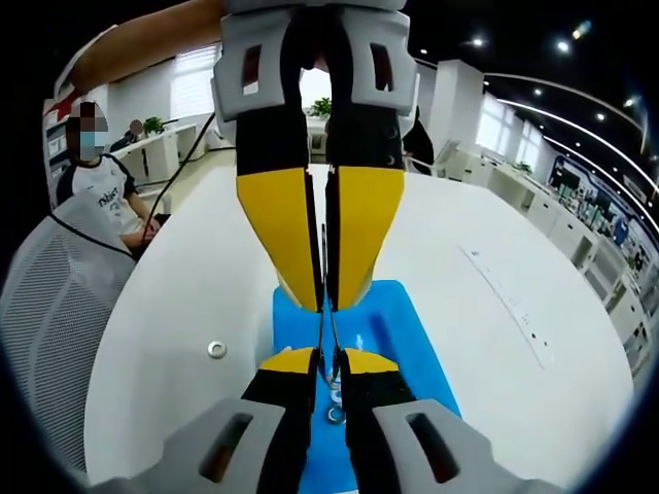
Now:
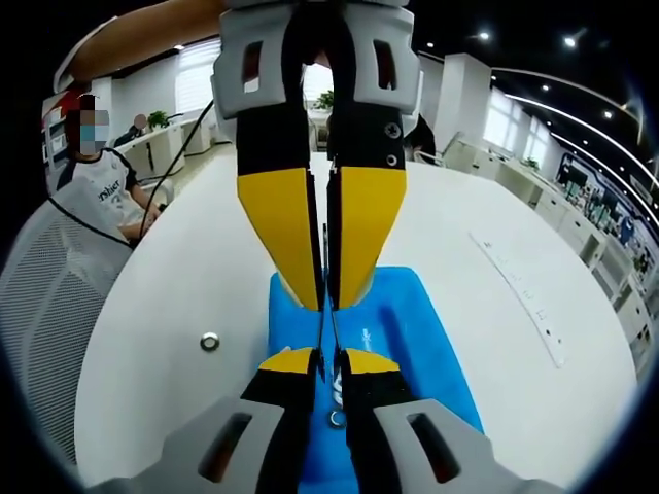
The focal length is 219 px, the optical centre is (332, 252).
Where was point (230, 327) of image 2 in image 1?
[233, 337]
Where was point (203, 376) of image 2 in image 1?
[210, 382]
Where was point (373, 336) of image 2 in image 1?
[365, 341]
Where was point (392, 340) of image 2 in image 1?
[383, 347]
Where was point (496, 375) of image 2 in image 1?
[482, 378]
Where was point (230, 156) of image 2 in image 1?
[229, 166]
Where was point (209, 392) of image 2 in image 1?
[217, 397]
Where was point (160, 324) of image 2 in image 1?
[166, 335]
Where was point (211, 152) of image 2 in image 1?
[206, 159]
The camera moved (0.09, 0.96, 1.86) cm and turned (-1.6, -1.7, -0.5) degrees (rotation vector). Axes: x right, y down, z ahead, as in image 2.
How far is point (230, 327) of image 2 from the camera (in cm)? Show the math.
Match in image 1: (233, 337)
Lens distortion: too large to triangulate
Depth by eye: about 17.6 cm
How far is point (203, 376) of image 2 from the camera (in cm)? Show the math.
Match in image 1: (210, 382)
Lens distortion: too large to triangulate
Depth by eye: about 13.5 cm
